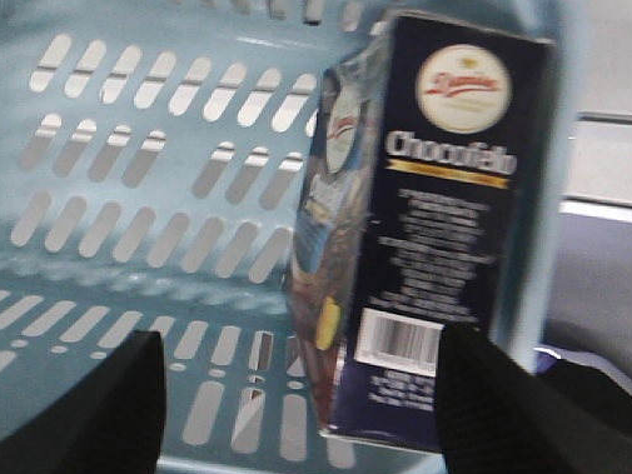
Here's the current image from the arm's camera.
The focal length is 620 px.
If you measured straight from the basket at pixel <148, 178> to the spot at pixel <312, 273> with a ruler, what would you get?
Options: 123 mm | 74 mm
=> 123 mm
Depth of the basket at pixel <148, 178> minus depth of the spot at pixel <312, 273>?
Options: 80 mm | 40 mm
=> 80 mm
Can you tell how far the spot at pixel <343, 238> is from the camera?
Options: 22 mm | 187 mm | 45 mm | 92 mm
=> 187 mm
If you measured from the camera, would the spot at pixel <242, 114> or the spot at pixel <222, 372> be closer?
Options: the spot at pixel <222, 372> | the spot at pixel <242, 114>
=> the spot at pixel <222, 372>
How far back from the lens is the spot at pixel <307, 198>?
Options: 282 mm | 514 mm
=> 282 mm
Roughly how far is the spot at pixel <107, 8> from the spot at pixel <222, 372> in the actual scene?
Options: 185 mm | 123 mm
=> 185 mm
